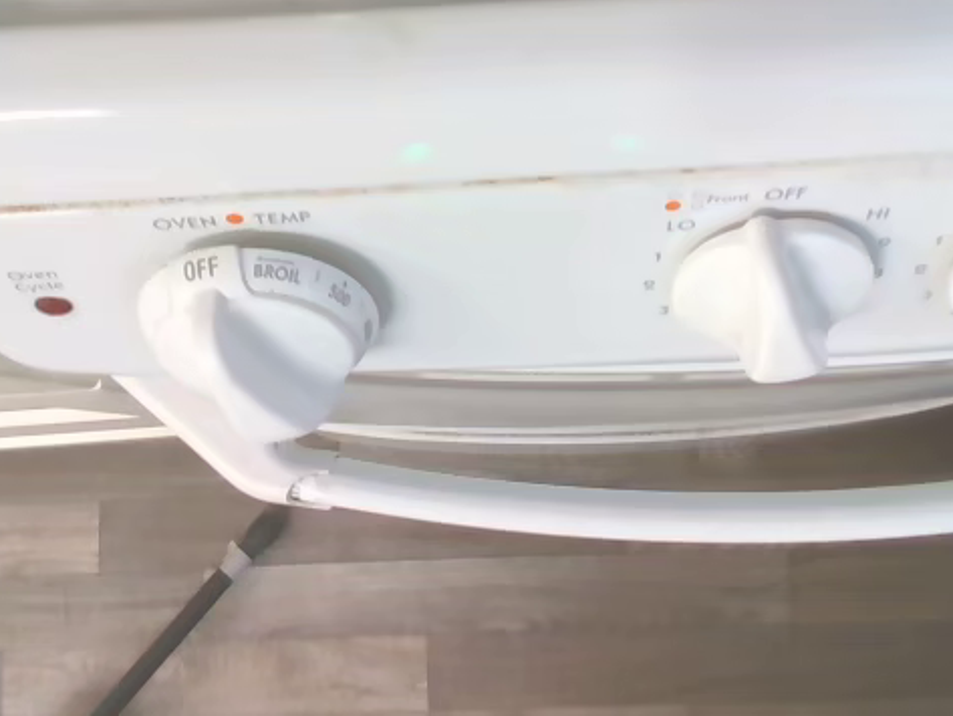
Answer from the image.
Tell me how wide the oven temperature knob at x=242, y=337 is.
about 5.5 centimeters
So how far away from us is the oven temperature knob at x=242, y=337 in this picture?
about 28.8 centimeters
